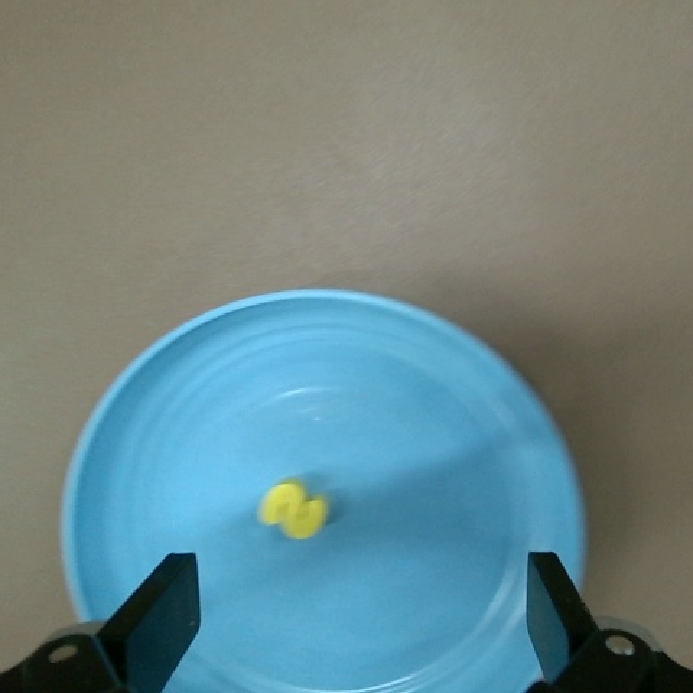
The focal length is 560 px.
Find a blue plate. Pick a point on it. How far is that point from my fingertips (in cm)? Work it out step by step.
Where the fingertips would meet: pixel (364, 564), depth: about 16.4 cm
Blue plate: pixel (410, 419), depth: about 22.4 cm
Forward = object depth - fingertip depth = 22.4 - 16.4 = 6.0 cm
Right of the fingertips: about 1.5 cm
Down from the fingertips: about -3.6 cm
Distance = sqrt(forward^2 + right^2 + down^2) = sqrt(6.0^2 + 1.5^2 + (-3.6)^2) = 7.2 cm
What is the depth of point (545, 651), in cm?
13.0
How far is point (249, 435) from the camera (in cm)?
22.7
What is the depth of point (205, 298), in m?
0.226
